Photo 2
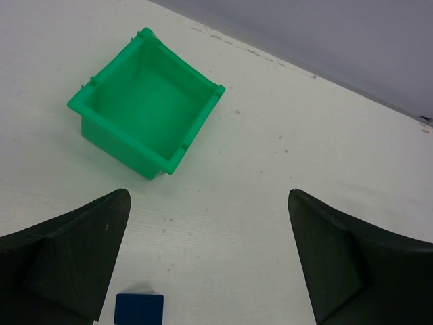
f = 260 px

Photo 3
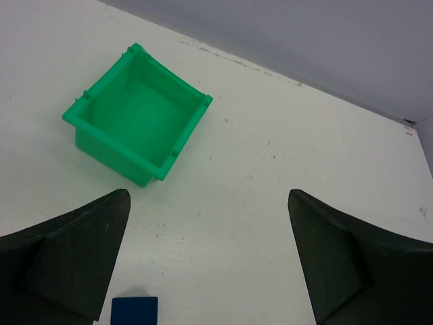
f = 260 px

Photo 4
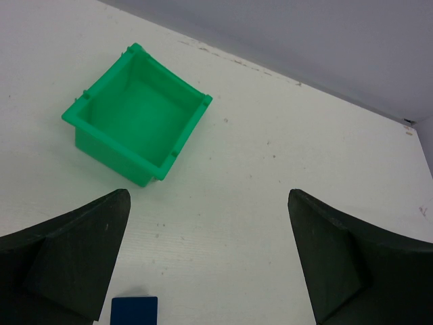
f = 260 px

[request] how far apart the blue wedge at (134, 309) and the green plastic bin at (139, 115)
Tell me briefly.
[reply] Around 25.6 centimetres.
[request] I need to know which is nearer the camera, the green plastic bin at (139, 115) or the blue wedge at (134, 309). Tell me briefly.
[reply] The nearer one is the blue wedge.
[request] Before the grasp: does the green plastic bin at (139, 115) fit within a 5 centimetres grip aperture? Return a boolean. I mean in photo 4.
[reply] false
